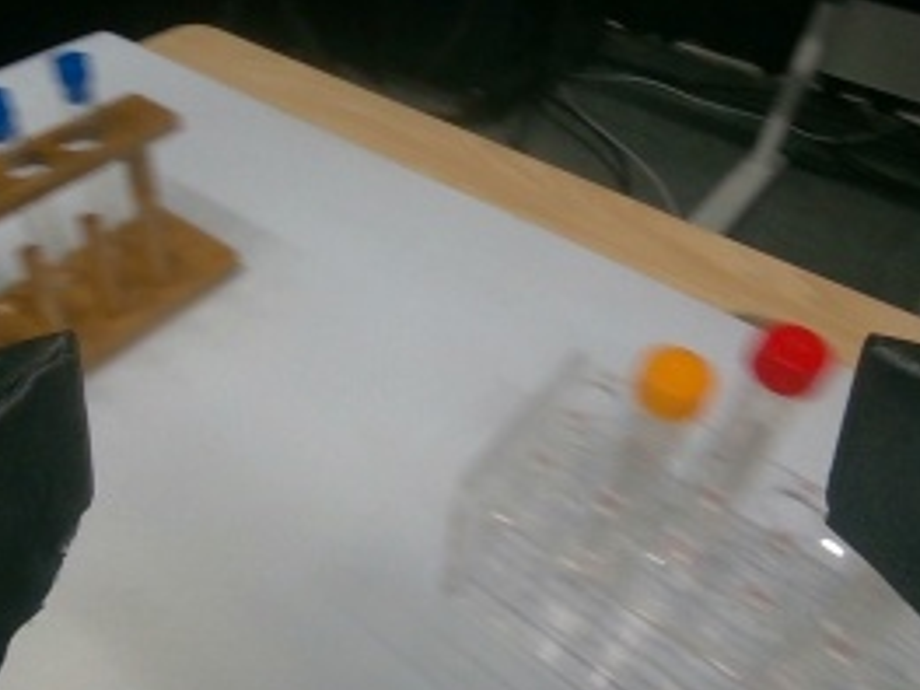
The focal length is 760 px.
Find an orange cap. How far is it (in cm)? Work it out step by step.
Position in the image: (676, 380)
Opposite edges: (640, 368), (709, 402)
Span in the image = sqrt((709 - 640)**2 + (402 - 368)**2) = 77 px
Actual span ~ 2.0 cm
Distance = focal length * actual span / span in the image = 760 * 2.0 / 77 = 19.7 cm
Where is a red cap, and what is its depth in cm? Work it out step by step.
Position in the image: (792, 359)
Opposite edges: (774, 392), (806, 329)
Span in the image = sqrt((806 - 774)**2 + (392 - 329)**2) = 71 px
Actual span ~ 2.0 cm
Distance = focal length * actual span / span in the image = 760 * 2.0 / 71 = 21.4 cm
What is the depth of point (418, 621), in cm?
28.1
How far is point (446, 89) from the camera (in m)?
1.689
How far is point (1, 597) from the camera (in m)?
0.069
